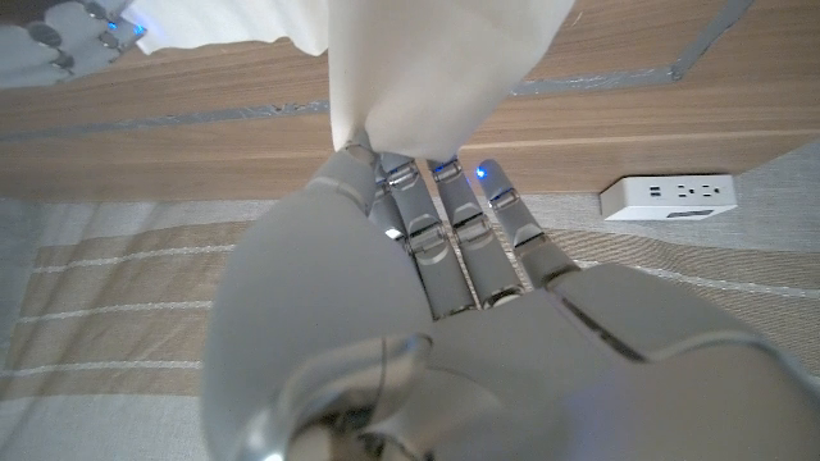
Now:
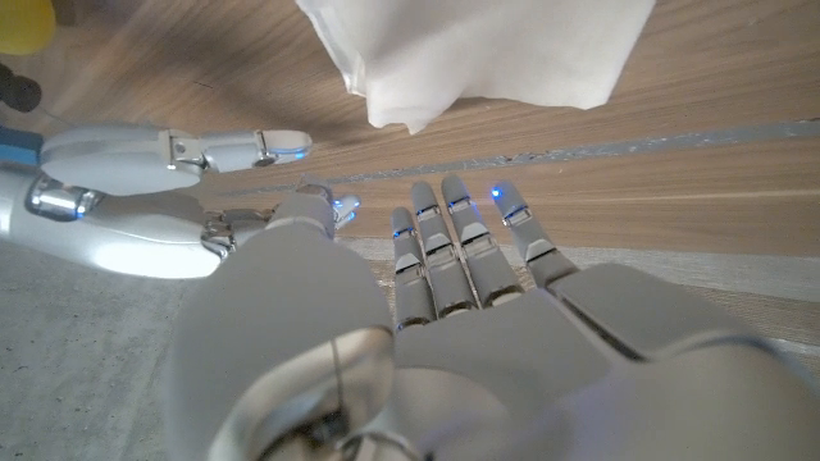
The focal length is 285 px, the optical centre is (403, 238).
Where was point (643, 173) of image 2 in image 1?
hidden
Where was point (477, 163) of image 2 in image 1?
[253, 111]
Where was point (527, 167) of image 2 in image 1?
[301, 118]
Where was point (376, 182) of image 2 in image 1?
[154, 130]
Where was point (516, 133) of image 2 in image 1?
[270, 82]
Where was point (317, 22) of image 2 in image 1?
out of view
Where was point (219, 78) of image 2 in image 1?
out of view
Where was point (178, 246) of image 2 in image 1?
out of view
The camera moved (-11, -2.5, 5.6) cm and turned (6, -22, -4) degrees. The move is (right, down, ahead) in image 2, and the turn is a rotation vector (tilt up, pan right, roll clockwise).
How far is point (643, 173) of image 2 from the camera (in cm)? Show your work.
Same point in image 1: hidden, so can't triangulate
Depth by eye ≈ 27.9 cm
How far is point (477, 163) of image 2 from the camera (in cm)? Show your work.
Same point in image 1: (253, 111)
Lens distortion: small, but non-square pixels can throw off triangulation
Depth by eye ≈ 32.4 cm
